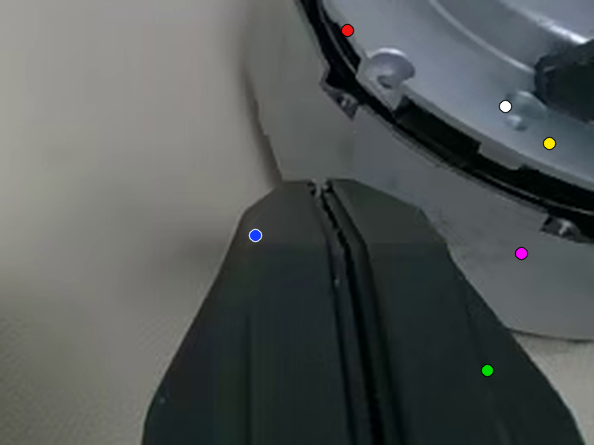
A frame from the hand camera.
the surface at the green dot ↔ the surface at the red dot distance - 7.3 cm.
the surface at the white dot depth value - 12.2 cm.
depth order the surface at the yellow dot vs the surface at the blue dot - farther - The surface at the yellow dot.
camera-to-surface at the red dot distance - 12.8 cm.
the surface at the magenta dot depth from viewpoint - 12.8 cm.
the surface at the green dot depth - 6.6 cm.
